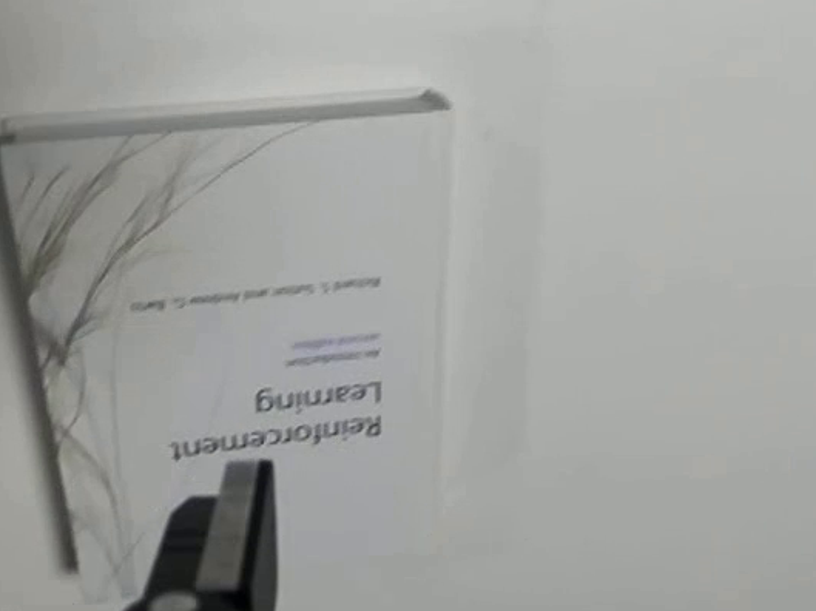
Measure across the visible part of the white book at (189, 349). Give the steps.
Actual span ≈ 17.9 cm
Opposite edges: (33, 360), (438, 332)
Apparent span = √((438 − 33)² + (360 − 332)²) = 406 px
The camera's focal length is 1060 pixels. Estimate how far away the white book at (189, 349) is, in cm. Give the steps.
Depth = focal length × actual span / apparent span = 1060 × 17.9 / 406 = 46.7 cm
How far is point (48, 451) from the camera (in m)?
0.515
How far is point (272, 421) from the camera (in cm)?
49.0
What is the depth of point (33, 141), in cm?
40.4
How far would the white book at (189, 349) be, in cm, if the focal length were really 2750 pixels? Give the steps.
Depth = focal length × actual span / apparent span = 2750 × 17.9 / 406 = 121.2 cm
